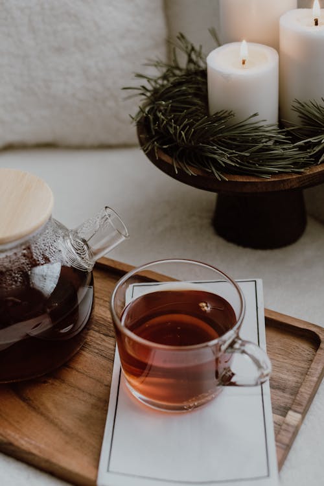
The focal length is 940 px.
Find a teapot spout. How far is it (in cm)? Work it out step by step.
Location: (101, 233)
Edges: (84, 255), (118, 215)
Apparent size = sqrt((118 - 84)**2 + (255 - 215)**2) = 52 px
Real size ~ 4.1 cm
Distance from the camera = focal length * real size / apparent size = 940 * 4.1 / 52 = 74.1 cm
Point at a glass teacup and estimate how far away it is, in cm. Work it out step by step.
Location: (181, 334)
Edges: (142, 266), (217, 394)
Apparent size = sqrt((217 - 142)**2 + (394 - 266)**2) = 148 px
Real size ~ 11.1 cm
Distance from the camera = focal length * real size / apparent size = 940 * 11.1 / 148 = 70.5 cm
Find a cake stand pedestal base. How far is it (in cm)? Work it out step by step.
Location: (260, 218)
Edges: (213, 219), (306, 218)
Apparent size = sqrt((306 - 213)**2 + (219 - 218)**2) = 93 px
Real size ~ 8.5 cm
Distance from the camera = focal length * real size / apparent size = 940 * 8.5 / 93 = 85.9 cm
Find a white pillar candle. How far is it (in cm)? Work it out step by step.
Location: (244, 81)
Edges: (219, 47), (273, 122)
Apparent size = sqrt((273 - 219)**2 + (122 - 47)**2) = 92 px
Real size ~ 7.8 cm
Distance from the camera = focal length * real size / apparent size = 940 * 7.8 / 92 = 79.7 cm
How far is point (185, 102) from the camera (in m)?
0.846
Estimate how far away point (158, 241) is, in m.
0.891
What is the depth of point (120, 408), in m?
0.703
